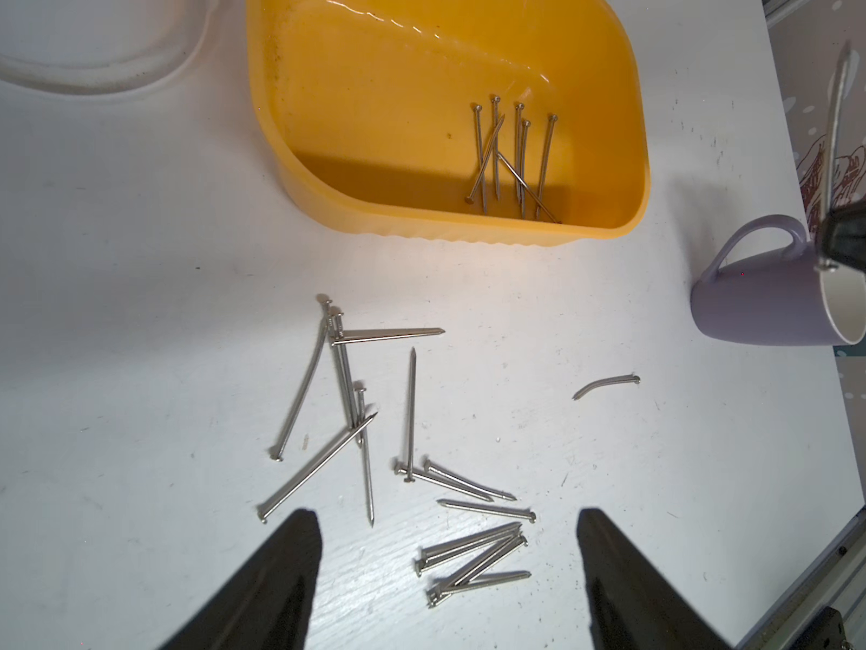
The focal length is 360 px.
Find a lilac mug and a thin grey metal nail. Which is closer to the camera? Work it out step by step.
Lilac mug: at (762, 301), depth ≈ 30.3 cm
Thin grey metal nail: at (268, 506), depth ≈ 18.8 cm
Depths: 18.8 < 30.3
Answer: thin grey metal nail
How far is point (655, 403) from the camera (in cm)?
32.8
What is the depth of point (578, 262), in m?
0.303
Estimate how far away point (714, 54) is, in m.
0.436
